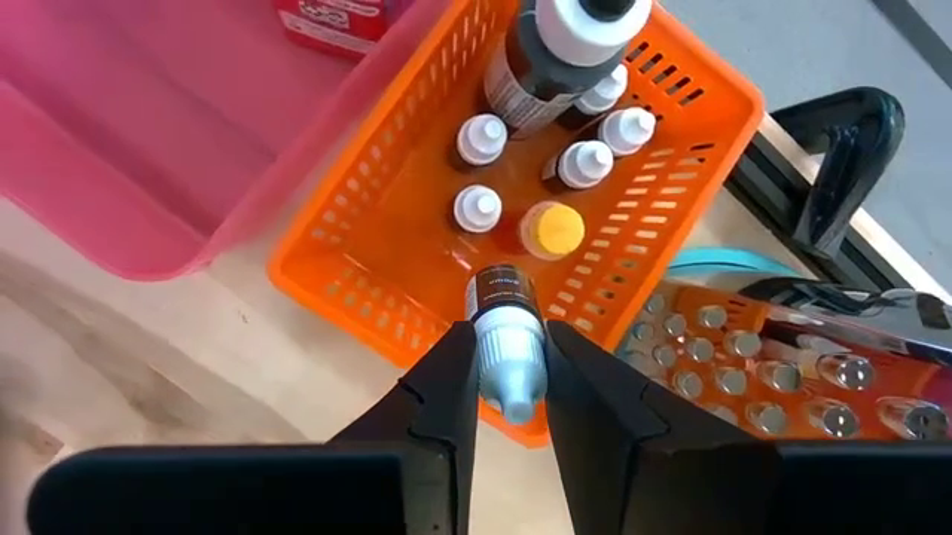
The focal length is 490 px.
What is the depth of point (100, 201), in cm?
16.5
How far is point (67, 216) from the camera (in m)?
0.139
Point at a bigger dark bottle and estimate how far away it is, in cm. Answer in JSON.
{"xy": [560, 52], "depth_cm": 13.1}
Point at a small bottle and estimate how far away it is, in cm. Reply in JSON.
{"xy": [554, 223], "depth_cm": 16.8}
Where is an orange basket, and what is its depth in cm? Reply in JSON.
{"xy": [375, 262], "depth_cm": 21.1}
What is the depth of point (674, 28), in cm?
16.9
